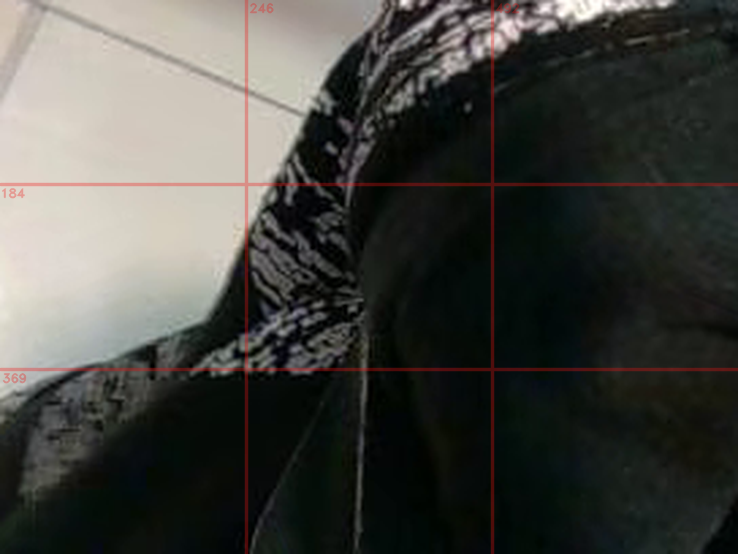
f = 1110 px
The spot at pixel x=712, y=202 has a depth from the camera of 6.1 centimeters.
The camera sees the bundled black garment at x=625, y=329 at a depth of 6.1 centimeters.
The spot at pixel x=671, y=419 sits 6.2 centimeters from the camera.
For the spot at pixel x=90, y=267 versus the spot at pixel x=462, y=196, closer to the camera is the spot at pixel x=462, y=196.
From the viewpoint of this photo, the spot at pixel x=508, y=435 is 6.5 centimeters away.
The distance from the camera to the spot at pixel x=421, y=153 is 7.3 centimeters.
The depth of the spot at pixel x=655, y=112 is 6.3 centimeters.
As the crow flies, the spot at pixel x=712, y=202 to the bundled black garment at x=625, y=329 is 0.9 centimeters.
